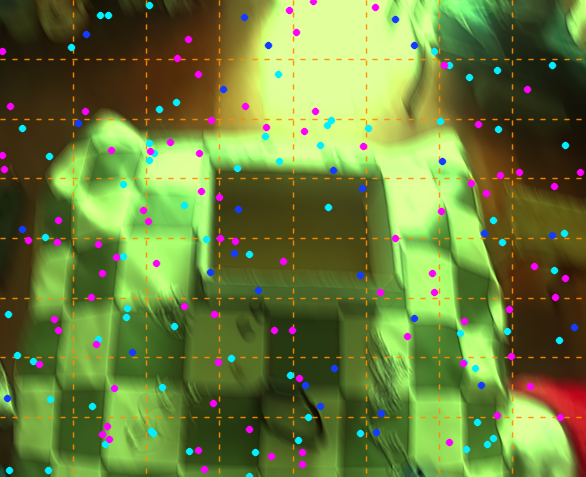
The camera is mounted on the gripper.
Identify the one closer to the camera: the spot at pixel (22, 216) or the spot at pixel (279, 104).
The spot at pixel (22, 216)
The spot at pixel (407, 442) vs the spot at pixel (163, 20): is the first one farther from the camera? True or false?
False
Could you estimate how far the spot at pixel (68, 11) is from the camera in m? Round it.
Approx. 1.21 m
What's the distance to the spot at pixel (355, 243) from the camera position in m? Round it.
Approx. 0.50 m
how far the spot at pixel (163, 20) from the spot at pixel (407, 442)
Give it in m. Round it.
Approx. 1.38 m
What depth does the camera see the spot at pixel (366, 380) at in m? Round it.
Approx. 0.44 m
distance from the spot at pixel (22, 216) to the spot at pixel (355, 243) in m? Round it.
Approx. 0.86 m
